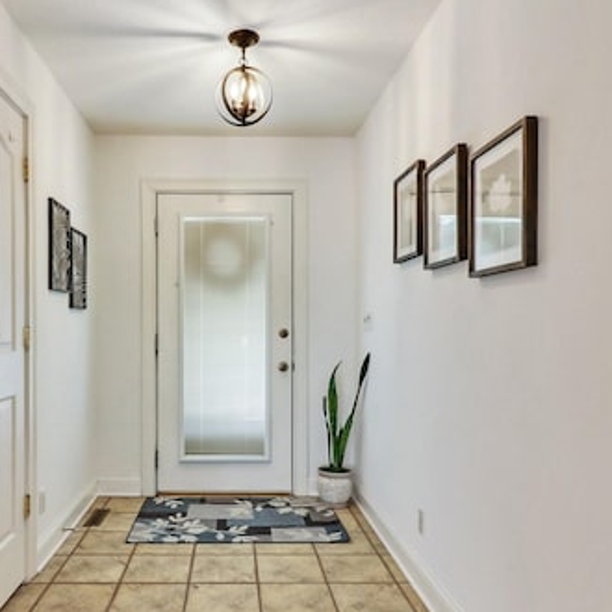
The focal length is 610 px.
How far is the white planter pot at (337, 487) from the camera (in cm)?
369.7
